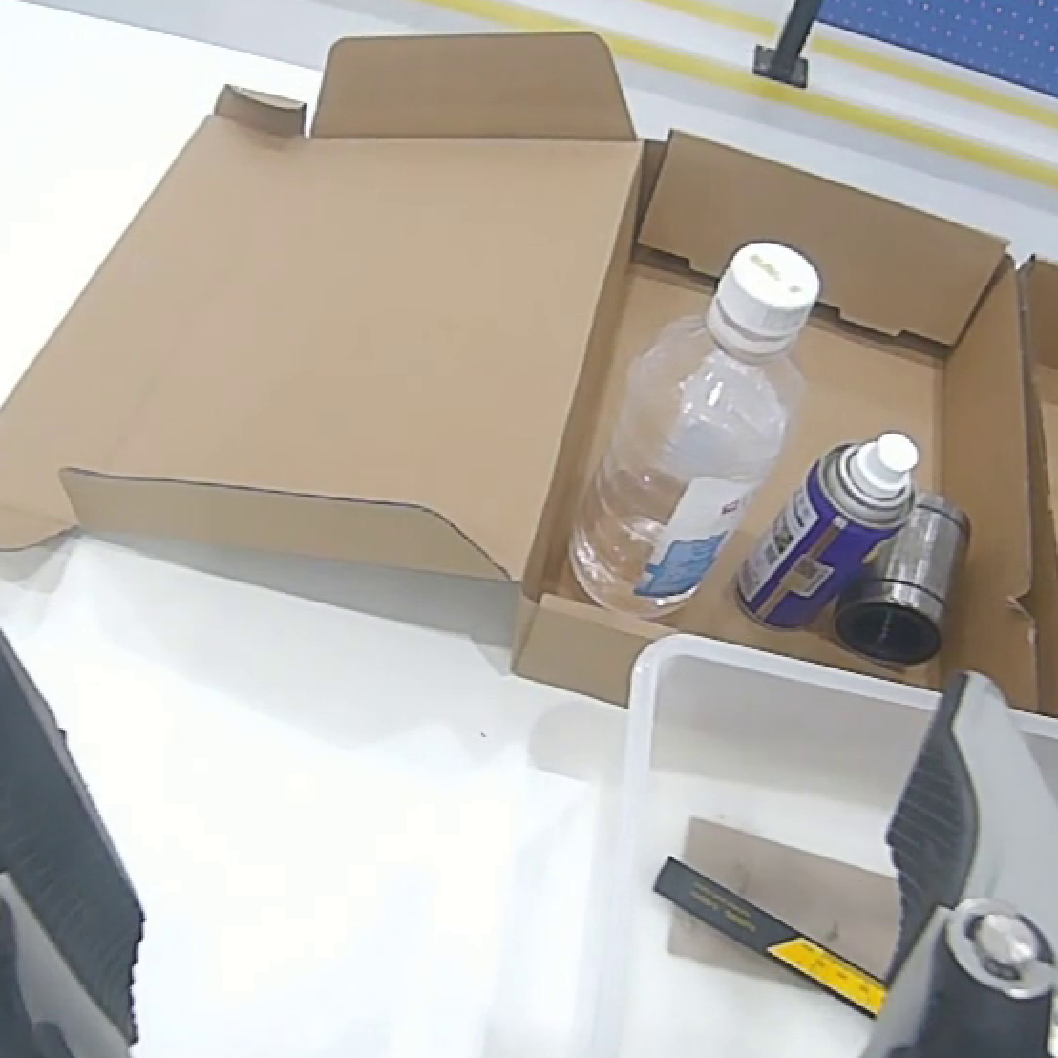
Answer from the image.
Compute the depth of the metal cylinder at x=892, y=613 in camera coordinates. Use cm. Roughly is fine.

41

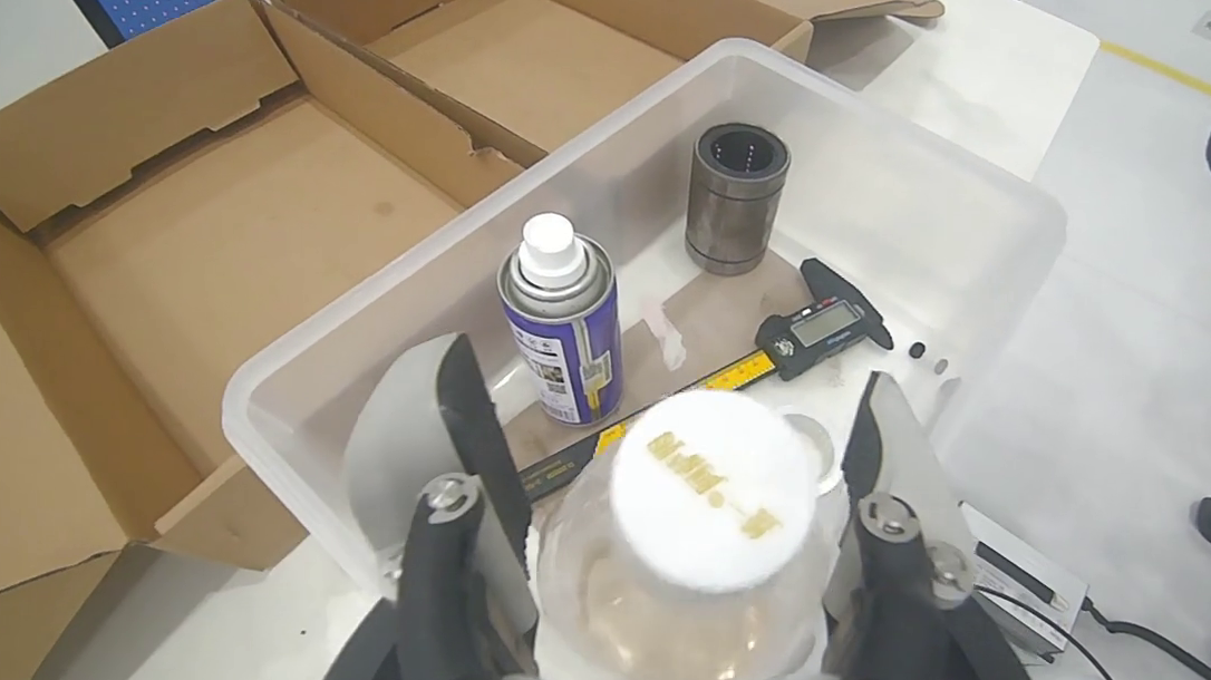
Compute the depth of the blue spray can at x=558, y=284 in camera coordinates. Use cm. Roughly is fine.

19

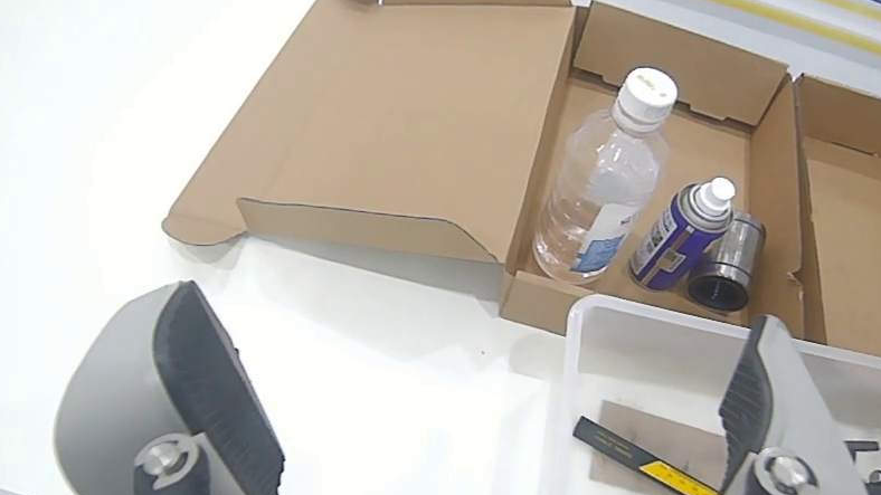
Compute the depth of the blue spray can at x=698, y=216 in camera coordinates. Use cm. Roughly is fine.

37

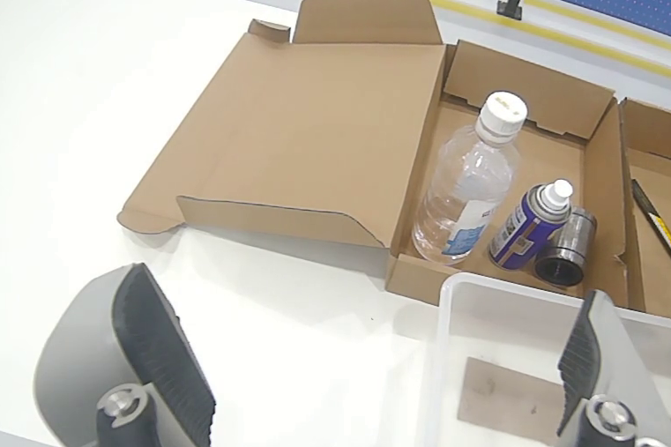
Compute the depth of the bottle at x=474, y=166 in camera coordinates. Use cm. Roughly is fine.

32

